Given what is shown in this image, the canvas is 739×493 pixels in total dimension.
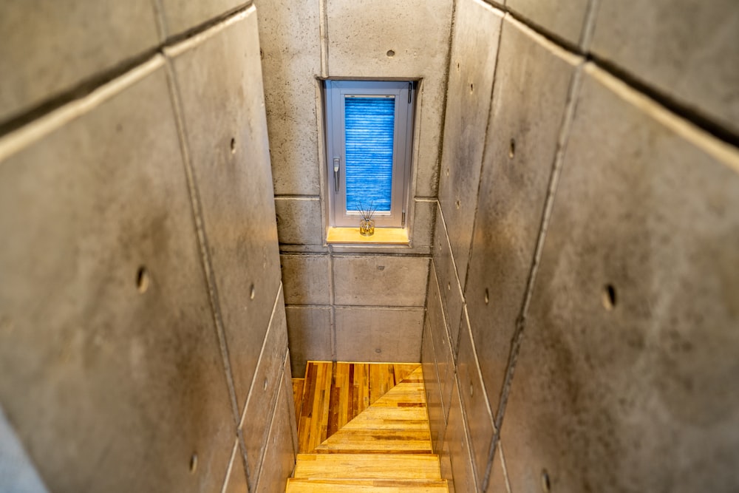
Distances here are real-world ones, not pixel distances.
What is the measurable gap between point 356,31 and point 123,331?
2830 mm

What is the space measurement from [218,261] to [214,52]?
0.71 meters

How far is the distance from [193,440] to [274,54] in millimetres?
2741

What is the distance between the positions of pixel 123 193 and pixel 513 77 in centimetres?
140

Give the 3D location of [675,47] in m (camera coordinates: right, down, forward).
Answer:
(0.54, -0.35, 0.83)

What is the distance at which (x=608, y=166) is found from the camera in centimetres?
105

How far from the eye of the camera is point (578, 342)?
1.19 meters

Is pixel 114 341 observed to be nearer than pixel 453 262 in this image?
Yes

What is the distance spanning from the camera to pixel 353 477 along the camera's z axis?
3312 millimetres

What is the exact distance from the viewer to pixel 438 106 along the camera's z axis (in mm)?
3527

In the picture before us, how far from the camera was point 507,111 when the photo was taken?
1.81 m

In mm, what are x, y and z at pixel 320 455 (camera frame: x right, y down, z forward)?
(-375, 1596, 3557)

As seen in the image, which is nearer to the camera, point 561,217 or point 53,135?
point 53,135

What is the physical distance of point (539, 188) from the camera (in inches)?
57.0

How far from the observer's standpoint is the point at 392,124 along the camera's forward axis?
3934mm

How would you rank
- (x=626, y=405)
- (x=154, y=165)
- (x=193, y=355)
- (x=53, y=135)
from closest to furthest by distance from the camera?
1. (x=53, y=135)
2. (x=626, y=405)
3. (x=154, y=165)
4. (x=193, y=355)

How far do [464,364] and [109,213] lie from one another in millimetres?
2014

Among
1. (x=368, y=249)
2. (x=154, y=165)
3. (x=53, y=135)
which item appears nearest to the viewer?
(x=53, y=135)

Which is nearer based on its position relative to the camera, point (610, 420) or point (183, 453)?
point (610, 420)

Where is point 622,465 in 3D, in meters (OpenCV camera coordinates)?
(0.54, 0.47, 1.00)

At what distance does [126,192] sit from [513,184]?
49.4 inches

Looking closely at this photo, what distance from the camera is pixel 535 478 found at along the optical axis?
1.46 metres

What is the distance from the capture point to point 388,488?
311cm
